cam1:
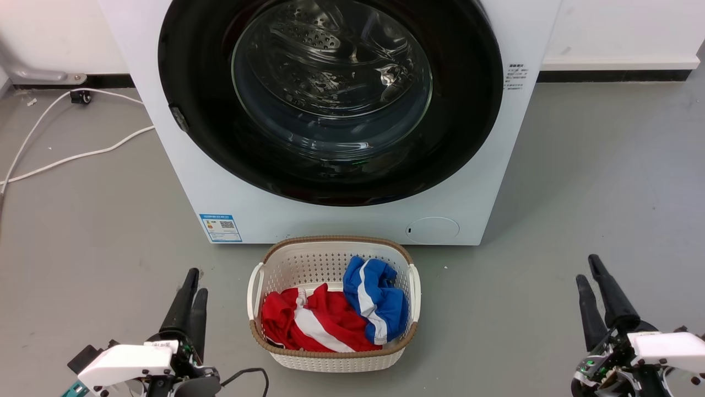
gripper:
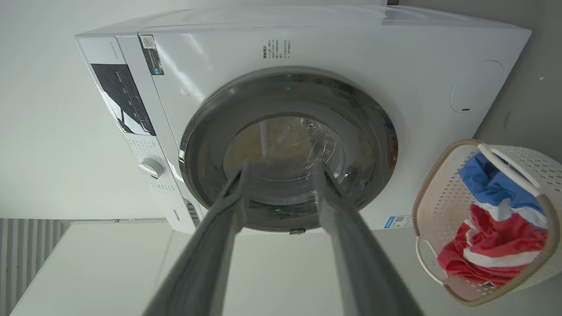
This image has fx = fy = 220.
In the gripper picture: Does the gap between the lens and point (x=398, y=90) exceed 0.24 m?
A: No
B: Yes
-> B
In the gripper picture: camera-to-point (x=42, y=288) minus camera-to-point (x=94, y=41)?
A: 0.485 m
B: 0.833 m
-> B
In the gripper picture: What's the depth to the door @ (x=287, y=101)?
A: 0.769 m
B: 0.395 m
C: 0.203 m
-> B
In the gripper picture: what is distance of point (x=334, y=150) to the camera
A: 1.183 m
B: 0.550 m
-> B
